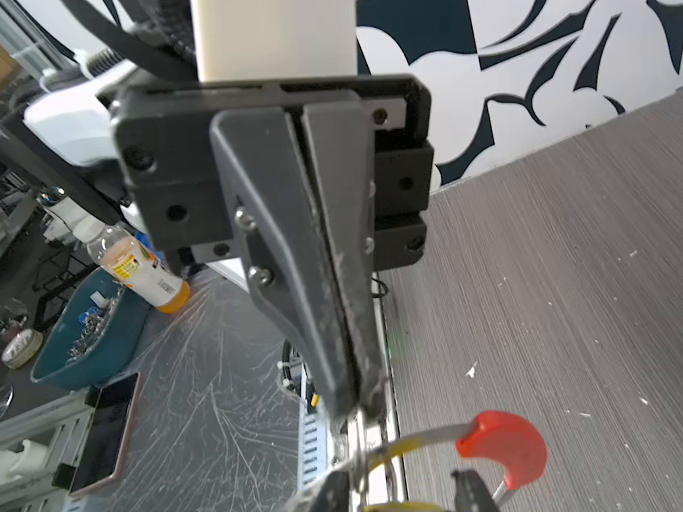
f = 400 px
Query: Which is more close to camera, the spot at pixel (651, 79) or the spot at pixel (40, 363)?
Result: The spot at pixel (651, 79).
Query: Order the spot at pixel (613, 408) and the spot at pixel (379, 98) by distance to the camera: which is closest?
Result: The spot at pixel (379, 98).
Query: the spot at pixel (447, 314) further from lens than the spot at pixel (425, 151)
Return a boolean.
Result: True
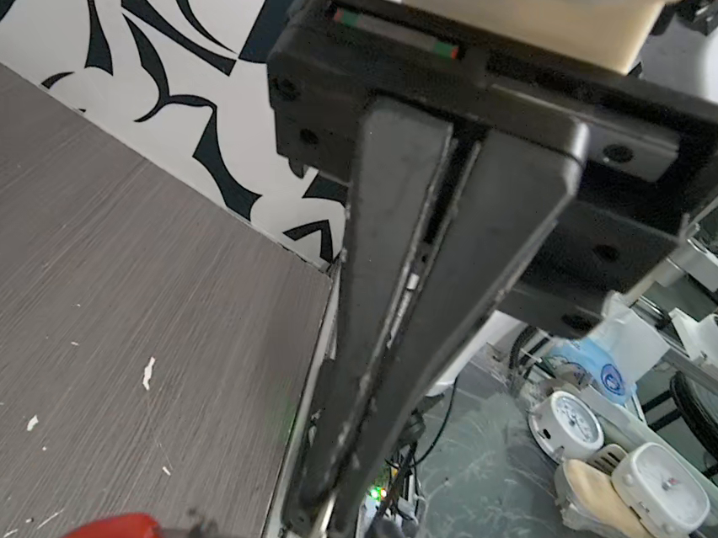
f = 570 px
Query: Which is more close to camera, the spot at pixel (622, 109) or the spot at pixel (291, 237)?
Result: The spot at pixel (622, 109).
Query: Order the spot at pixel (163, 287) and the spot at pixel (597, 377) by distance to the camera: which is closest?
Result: The spot at pixel (163, 287).
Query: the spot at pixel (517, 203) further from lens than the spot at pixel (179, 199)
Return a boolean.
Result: False
